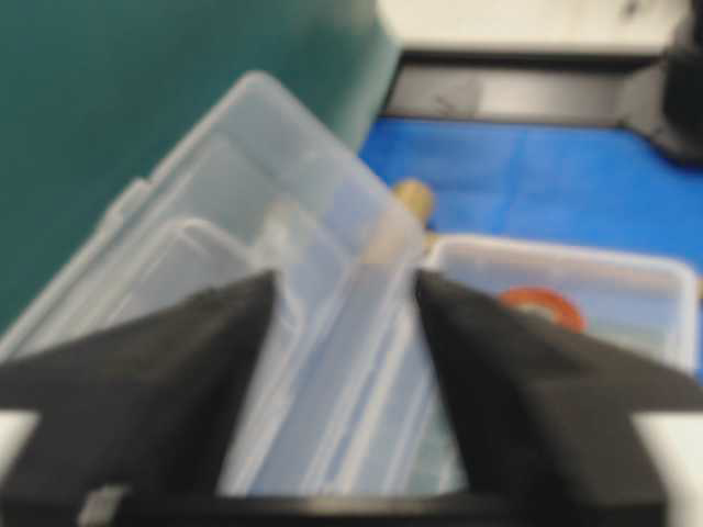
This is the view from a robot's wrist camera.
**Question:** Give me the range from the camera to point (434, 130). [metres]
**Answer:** 0.701

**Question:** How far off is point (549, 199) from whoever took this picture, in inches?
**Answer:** 23.2

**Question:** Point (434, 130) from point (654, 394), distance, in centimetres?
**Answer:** 63.1

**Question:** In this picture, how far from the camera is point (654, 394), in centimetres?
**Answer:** 9.0

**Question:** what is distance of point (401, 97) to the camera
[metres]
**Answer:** 0.761

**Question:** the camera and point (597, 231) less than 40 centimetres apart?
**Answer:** No.

